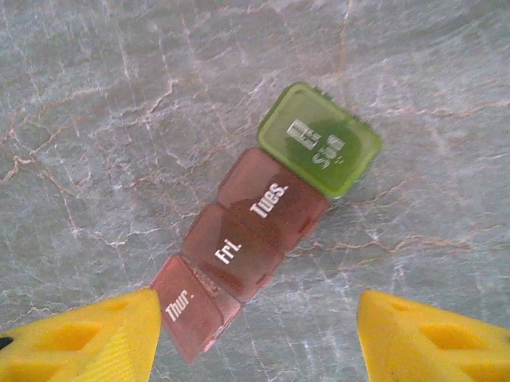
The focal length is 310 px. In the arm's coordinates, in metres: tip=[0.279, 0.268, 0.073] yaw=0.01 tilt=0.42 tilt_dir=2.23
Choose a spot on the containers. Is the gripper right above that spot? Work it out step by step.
Containers: pixel (263, 224)
Spot straight below the gripper: (281, 264)
Offset right in the image ≈ -0.007 m
Offset up in the image ≈ 0.017 m
Image right, in the arm's axes = (cos(yaw), sin(yaw)) = (cos(0.01), sin(0.01)) = (1.000, 0.010)
Image up, in the arm's axes = (-sin(yaw), cos(yaw)) = (-0.010, 1.000)
Move = offset right × image right + offset up × image up = -0.007 × (1.000, 0.010) + 0.017 × (-0.010, 1.000) = (-0.007, 0.017) m
Target = tip + move = (0.279, 0.268) + (-0.007, 0.017) = (0.272, 0.285) m
Length of the move = √((-0.007)² + 0.017²) = 0.018 m
Lined up (within 0.02 m)? 0.018 < 0.02, so yes
